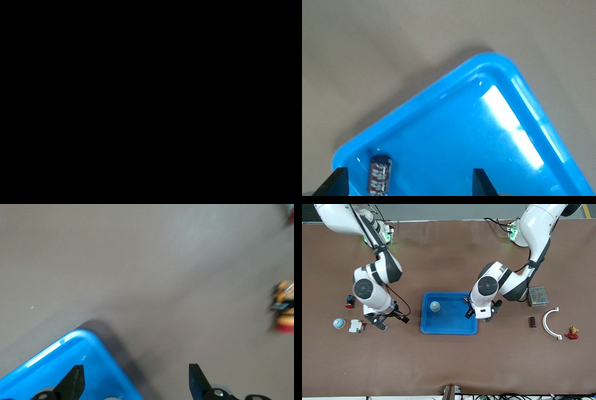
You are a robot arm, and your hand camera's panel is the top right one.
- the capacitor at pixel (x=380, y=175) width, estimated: 2.7 centimetres
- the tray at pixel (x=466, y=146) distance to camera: 28.2 centimetres
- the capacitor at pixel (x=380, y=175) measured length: 5.2 centimetres
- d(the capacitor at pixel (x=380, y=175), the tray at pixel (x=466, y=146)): 11.8 centimetres
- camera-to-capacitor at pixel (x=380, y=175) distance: 26.9 centimetres
